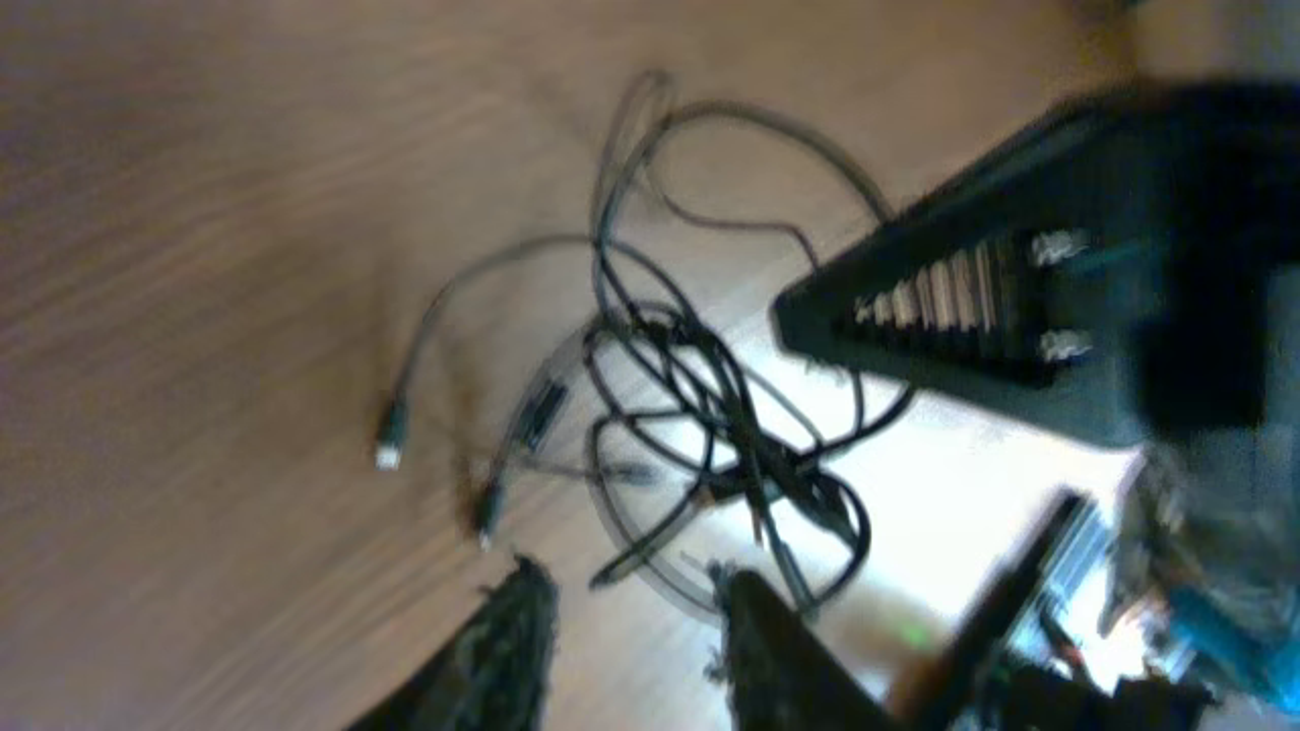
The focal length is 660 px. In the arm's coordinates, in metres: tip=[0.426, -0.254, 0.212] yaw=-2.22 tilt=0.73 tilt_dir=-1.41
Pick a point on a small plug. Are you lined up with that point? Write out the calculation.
Small plug: at (391, 439)
Going straight down, the gripper lands at: (378, 461)
Gap right in the image ≈ 0.004 m
Gap up in the image ≈ 0.009 m
Image right, in the arm's axes = (cos(yaw), sin(yaw)) = (cos(-2.22), sin(-2.22)) = (-0.605, -0.797)
Image up, in the arm's axes = (-sin(yaw), cos(yaw)) = (0.797, -0.605)
Move = gap right × image right + gap up × image up = 0.004 × (-0.605, -0.797) + 0.009 × (0.797, -0.605) = (0.005, -0.009) m
New position = tip + move = (0.426, -0.254) + (0.005, -0.009) = (0.431, -0.263) m
Distance to move = √(0.005² + (-0.009)²) = 0.010 m
Lined up (within 0.02 m)? 0.010 < 0.02, so yes
